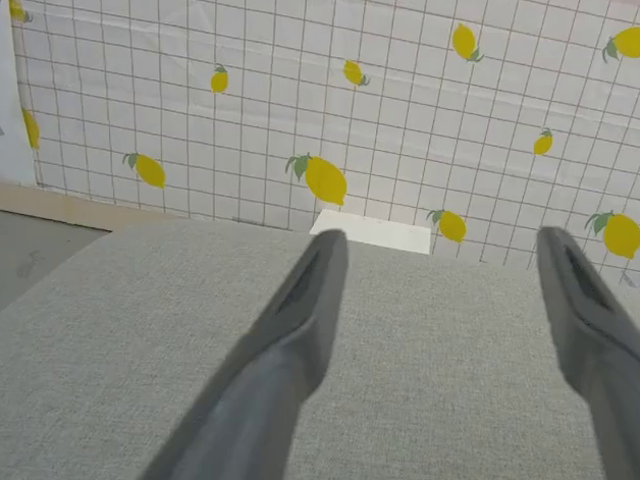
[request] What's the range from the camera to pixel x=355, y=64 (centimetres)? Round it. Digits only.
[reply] 88
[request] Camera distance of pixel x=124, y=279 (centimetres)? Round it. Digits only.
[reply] 40
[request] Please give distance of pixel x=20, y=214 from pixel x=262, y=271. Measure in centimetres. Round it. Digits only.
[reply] 98
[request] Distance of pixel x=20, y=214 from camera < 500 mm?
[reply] no
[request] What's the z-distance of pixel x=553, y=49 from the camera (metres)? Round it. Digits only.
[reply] 0.78
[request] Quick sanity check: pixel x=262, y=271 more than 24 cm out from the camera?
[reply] yes
